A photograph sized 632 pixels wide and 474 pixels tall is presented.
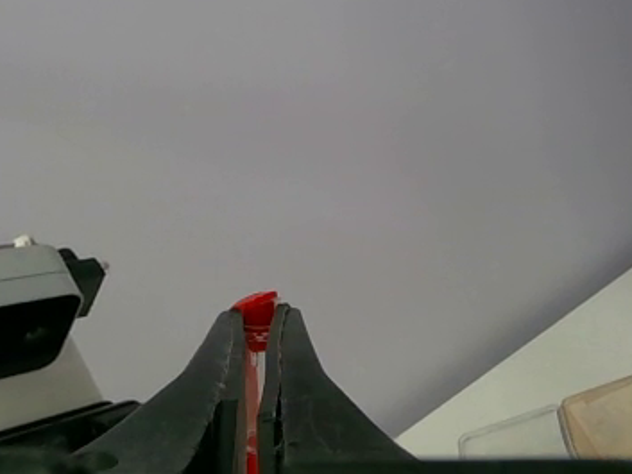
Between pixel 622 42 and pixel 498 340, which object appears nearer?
pixel 622 42

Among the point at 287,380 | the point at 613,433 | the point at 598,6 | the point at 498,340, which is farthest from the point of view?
the point at 498,340

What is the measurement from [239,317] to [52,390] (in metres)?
0.13

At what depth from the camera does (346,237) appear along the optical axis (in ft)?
2.12

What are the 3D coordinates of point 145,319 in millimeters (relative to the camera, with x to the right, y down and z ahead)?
(-152, 74, 627)

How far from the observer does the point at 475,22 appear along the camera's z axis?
0.61 metres

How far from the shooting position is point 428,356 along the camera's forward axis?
70.0 cm

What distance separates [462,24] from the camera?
0.61 meters

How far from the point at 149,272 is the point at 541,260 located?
37.3 centimetres

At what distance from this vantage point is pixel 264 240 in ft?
2.06

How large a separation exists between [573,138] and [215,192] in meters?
0.34

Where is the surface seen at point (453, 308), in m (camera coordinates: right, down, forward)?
(0.133, 0.069, 0.690)

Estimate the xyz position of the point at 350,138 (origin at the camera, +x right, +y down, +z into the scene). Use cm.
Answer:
(2.9, -8.6, 61.9)

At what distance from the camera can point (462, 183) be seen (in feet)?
2.15

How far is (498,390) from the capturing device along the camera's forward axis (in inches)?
25.94

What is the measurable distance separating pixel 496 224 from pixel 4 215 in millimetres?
438

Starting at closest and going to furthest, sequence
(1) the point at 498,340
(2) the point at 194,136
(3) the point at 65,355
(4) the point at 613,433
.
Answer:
(3) the point at 65,355
(4) the point at 613,433
(2) the point at 194,136
(1) the point at 498,340

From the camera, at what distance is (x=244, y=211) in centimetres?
61.7

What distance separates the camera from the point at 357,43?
1.956ft

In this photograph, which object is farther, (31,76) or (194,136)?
(194,136)

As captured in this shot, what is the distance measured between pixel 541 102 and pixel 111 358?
452mm

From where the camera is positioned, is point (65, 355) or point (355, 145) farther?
point (355, 145)

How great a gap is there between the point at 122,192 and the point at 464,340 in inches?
14.07
